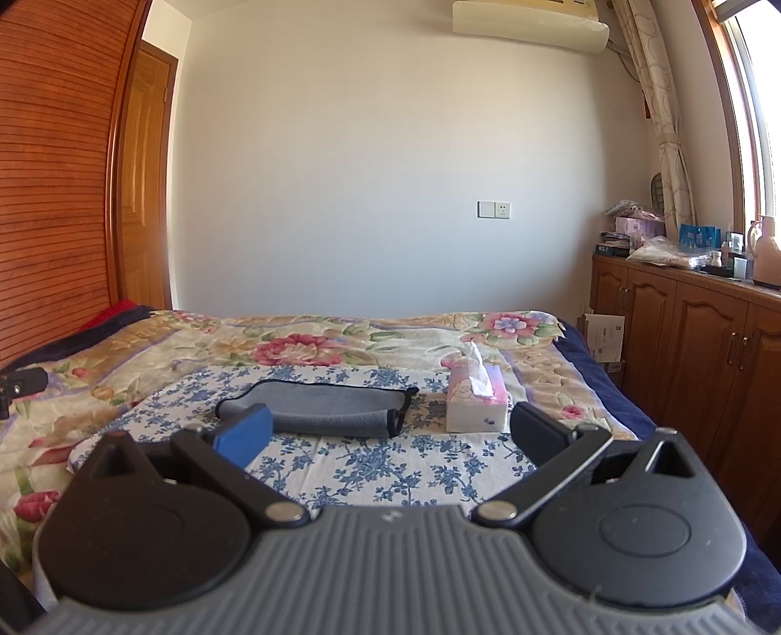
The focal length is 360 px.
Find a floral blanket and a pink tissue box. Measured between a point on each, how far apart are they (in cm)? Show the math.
Floral blanket: pixel (93, 387), depth ≈ 60.1 cm
Pink tissue box: pixel (470, 413), depth ≈ 49.4 cm
Gap across the image ≈ 79.0 cm
Depth gap = 60.1 - 49.4 = 10.7 cm
Total distance = sqrt(gap across the image^2 + depth gap^2) = sqrt(79.0^2 + 10.7^2) = 79.7 cm
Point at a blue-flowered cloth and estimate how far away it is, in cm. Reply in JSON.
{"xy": [427, 466], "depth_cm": 42.8}
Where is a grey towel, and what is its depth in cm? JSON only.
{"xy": [359, 417], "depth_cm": 48.2}
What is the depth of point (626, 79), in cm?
143.4
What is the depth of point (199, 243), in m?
1.905
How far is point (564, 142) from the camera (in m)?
1.604
